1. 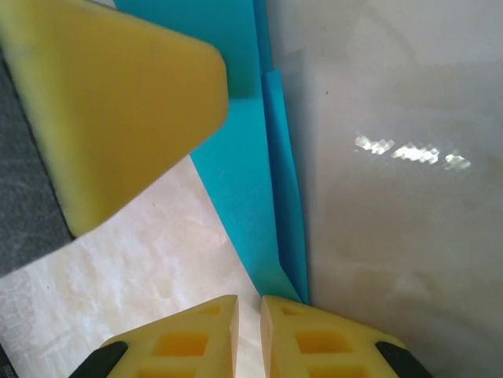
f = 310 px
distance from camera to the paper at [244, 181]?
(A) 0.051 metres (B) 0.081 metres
B
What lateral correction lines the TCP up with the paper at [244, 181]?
Left: 0.003 metres.
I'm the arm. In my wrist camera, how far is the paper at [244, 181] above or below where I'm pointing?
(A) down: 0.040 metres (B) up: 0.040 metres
B
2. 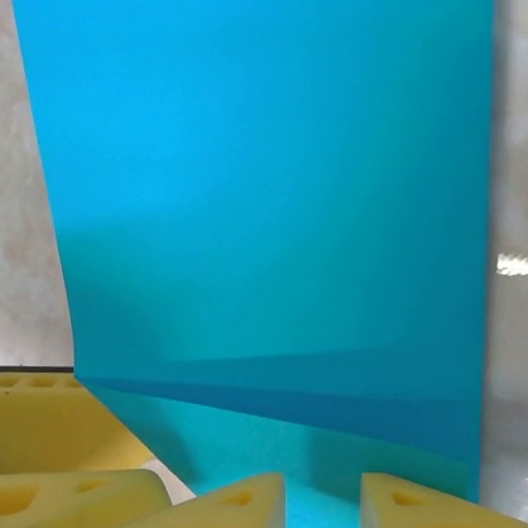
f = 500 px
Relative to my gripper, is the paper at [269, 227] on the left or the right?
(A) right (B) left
B
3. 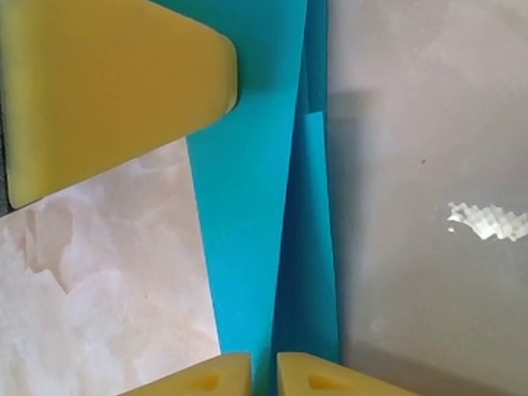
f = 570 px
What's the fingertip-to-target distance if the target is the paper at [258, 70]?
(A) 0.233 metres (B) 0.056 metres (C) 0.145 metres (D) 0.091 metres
B
